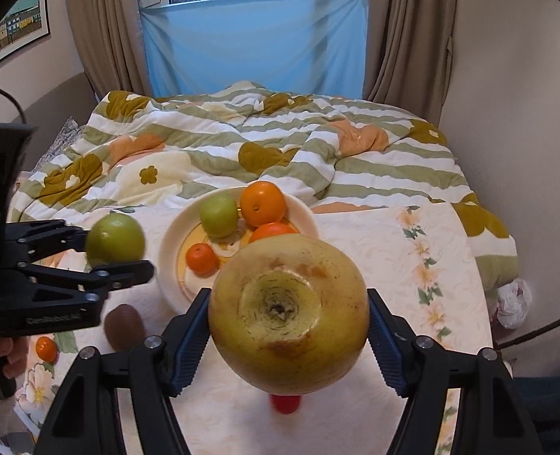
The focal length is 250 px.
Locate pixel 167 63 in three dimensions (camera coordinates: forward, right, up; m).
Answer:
(1.171, -0.719, 1.036)

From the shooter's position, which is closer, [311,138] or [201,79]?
[311,138]

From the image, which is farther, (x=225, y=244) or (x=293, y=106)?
(x=293, y=106)

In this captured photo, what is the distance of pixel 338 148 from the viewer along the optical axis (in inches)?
28.91

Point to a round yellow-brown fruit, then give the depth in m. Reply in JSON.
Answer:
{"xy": [289, 312], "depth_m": 0.076}

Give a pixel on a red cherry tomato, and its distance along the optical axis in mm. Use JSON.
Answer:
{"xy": [285, 402], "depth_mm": 176}

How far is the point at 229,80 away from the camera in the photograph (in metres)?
1.271

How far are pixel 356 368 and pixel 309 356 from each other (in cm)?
18.7

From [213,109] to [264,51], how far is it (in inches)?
23.13

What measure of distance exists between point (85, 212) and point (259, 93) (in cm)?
91.8

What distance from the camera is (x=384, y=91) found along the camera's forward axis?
110.0 cm

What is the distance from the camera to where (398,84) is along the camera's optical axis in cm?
104.6

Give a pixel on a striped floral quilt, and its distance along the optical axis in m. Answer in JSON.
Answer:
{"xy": [287, 149], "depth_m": 0.772}

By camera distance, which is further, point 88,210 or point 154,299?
point 88,210

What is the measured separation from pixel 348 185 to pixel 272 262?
2.083ft

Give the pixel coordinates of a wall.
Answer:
(526, 117)

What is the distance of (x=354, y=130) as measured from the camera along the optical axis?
0.803m

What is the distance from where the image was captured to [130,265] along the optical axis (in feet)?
0.487

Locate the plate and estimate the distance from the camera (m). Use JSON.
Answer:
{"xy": [167, 253], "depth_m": 0.282}

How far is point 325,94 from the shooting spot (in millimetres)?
1310

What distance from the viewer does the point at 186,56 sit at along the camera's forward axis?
3.756 ft

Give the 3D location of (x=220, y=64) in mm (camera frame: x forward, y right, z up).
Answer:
(1194, -363, 969)

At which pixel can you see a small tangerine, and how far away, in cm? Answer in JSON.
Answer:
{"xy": [203, 259], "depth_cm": 26.6}
